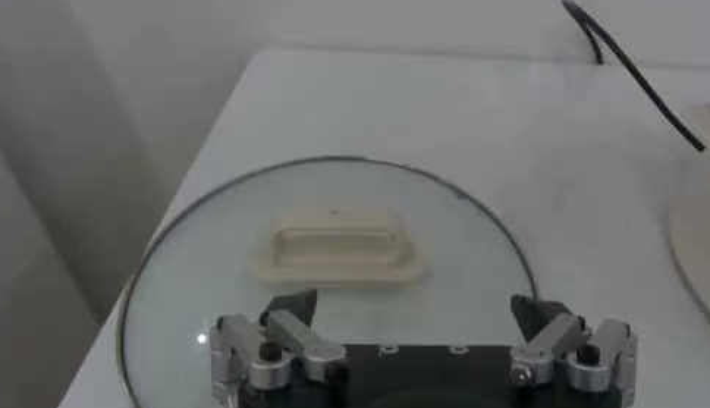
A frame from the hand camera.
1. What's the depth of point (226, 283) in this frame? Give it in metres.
0.347 metres.
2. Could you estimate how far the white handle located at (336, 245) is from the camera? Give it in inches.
12.5 inches.
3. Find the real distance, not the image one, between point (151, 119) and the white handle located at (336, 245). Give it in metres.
0.506 metres.
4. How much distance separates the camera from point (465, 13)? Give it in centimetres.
57.9 centimetres.
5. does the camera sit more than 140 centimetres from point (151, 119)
No.
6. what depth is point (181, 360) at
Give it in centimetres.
30.6 centimetres.
